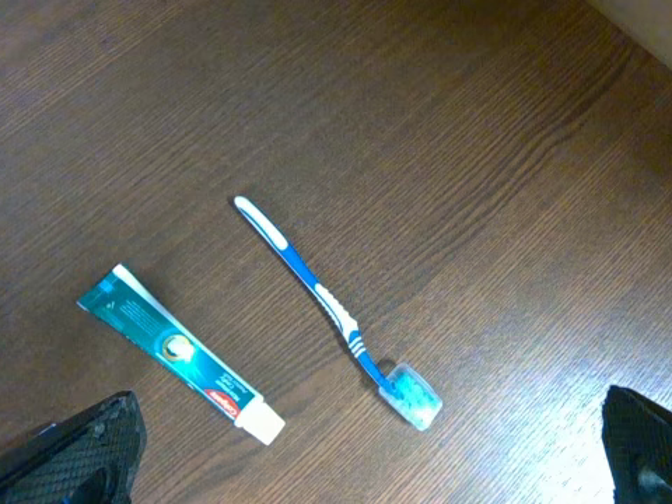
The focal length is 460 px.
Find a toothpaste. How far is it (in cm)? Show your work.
Position in the image: (119, 300)
Opposite edges: (99, 284), (283, 425)
Size in pixels = √((283 − 99)² + (425 − 284)²) = 232 px
True size ≈ 14.4 cm
Distance = focal length × true size ÷ size in pixels = 460 × 14.4 ÷ 232 = 28.6 cm
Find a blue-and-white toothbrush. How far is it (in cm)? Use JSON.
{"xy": [406, 391], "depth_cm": 27.3}
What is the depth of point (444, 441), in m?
0.279
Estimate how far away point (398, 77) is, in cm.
34.3
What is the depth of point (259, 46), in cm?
34.3
